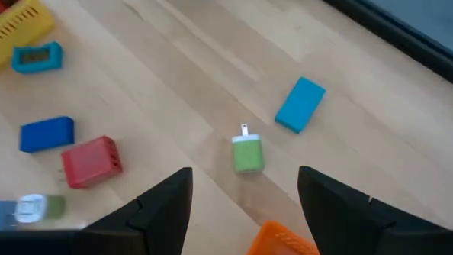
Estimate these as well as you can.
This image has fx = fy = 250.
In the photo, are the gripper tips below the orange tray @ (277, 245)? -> Nope
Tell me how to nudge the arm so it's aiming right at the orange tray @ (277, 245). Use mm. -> 44 right; 141 down
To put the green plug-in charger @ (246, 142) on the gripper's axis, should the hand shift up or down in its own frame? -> down
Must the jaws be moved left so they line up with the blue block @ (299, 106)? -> Nope
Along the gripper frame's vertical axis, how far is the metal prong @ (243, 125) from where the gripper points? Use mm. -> 39 down
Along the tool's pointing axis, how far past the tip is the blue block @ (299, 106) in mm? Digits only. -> 192
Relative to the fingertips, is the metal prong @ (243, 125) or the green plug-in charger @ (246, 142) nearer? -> green plug-in charger
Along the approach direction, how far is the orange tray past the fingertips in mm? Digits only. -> 106
